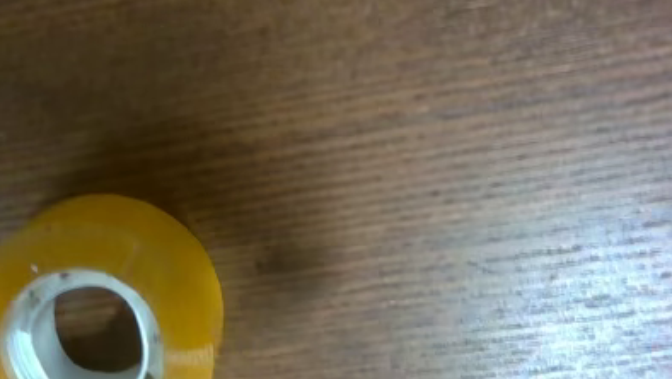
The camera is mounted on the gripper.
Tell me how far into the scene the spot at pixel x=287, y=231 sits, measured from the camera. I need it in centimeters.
11.8 cm
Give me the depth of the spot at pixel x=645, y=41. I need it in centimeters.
11.4 cm
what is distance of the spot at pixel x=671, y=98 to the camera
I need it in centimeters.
11.7 cm
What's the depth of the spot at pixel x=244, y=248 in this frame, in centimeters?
11.8 cm
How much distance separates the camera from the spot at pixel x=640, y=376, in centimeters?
13.2 cm
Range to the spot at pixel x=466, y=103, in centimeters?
11.5 cm
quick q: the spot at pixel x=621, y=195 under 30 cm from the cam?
Yep
